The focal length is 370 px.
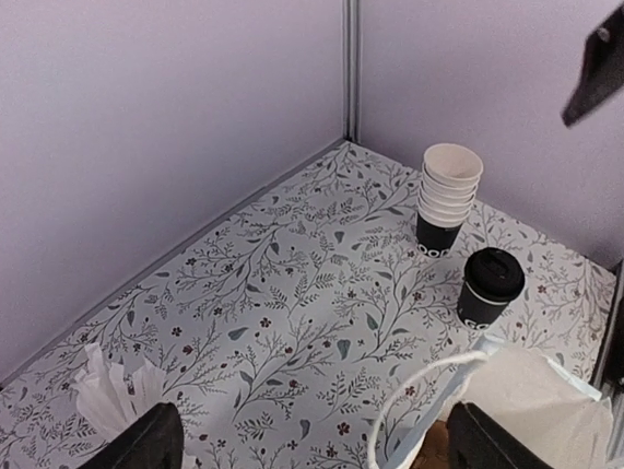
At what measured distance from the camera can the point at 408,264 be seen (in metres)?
0.625

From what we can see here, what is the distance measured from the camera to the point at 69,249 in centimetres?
51.1

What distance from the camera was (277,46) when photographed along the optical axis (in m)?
0.649

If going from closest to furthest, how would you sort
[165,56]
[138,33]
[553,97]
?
[138,33] < [165,56] < [553,97]

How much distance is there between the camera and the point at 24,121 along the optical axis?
378 millimetres

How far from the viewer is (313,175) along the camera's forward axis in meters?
0.816

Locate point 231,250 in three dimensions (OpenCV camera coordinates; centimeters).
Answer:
(-14.6, 3.0, 66.4)

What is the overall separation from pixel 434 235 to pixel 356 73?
47.5 centimetres

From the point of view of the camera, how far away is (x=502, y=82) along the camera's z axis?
2.012 ft

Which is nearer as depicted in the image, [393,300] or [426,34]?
[393,300]

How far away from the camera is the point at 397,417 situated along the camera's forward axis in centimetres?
44.0

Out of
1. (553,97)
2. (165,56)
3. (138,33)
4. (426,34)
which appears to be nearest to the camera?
(138,33)

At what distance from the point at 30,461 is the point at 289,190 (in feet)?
2.298

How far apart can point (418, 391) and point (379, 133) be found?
642 mm

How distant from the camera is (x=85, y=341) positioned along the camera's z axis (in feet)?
1.735

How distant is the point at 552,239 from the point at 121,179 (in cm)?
80.5

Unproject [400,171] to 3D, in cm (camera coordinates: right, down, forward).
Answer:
(20.0, -14.3, 81.9)

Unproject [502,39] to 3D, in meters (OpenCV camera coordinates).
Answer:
(0.351, -0.360, 0.564)

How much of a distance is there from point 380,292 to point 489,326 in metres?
0.181

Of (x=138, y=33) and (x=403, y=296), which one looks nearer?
(x=138, y=33)

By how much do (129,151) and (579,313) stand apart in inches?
31.42

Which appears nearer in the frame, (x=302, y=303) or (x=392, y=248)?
(x=302, y=303)

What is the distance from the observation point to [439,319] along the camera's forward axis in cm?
54.4
